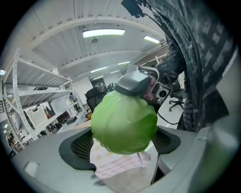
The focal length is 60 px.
Question: Say the depth of the cabbage at (124,122).
Answer: approximately 0.2 ft

Question: If you measured straight from the point at (94,85) to the point at (148,133) with a ruler, what would you get?
Answer: approximately 18.6 ft

Question: camera to the point at (69,100) distance pls
Answer: approximately 5.6 ft

Question: Need the farther of the point at (148,133) and the point at (156,49) from the camera.
Answer: the point at (156,49)

Question: Tell me if the point at (93,47) is beyond 2 ft from the camera. Write 1 for yes and 0 for no.
Answer: 1

Question: Is the distance from the camera to the point at (118,45) greater than the distance to the point at (162,52)? Write 1 for yes and 0 for no.
Answer: 0

Question: how far the point at (156,49) from the cabbage at (124,122)
Answer: approximately 16.9 ft

Question: How far is the point at (69,100) away from the point at (93,47)?
Answer: approximately 7.1 ft

